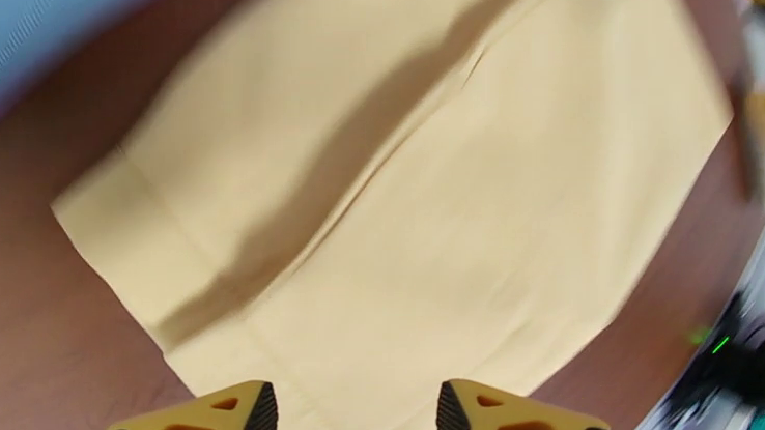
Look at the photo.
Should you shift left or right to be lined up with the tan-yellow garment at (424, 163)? right
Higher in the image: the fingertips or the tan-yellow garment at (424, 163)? the tan-yellow garment at (424, 163)
